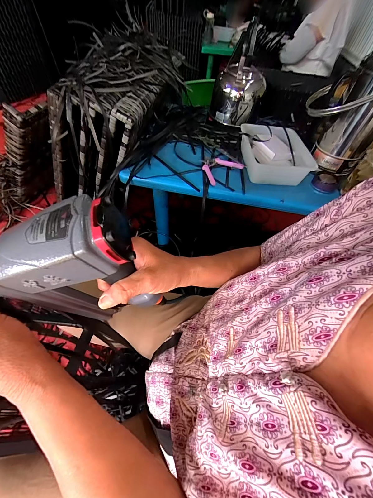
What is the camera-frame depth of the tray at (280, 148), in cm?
71.0
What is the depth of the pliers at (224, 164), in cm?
69.7
